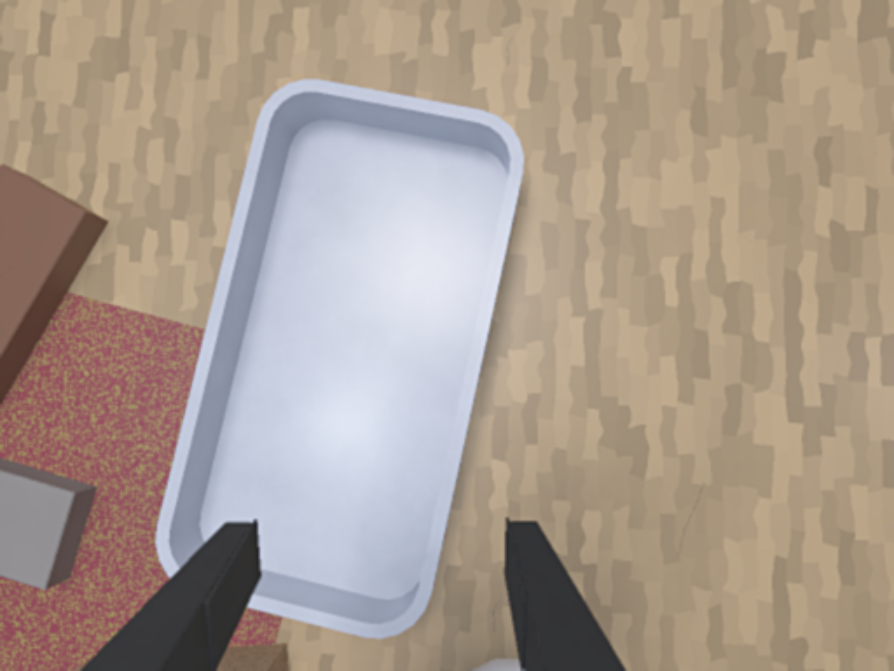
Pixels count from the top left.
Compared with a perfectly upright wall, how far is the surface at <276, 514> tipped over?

Roughly 90°.

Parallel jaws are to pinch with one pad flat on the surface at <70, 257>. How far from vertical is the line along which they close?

Roughly 89°.

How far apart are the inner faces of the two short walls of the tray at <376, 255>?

Roughly 27.8 cm.

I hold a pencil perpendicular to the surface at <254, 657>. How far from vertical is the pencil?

Roughly 90°.

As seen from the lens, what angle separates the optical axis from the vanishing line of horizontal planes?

Roughly 85°.

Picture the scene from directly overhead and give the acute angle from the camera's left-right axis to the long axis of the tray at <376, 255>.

Roughly 77°.

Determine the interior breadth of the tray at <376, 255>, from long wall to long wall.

Roughly 13.9 cm.

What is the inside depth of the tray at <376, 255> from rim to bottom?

Roughly 3.6 cm.

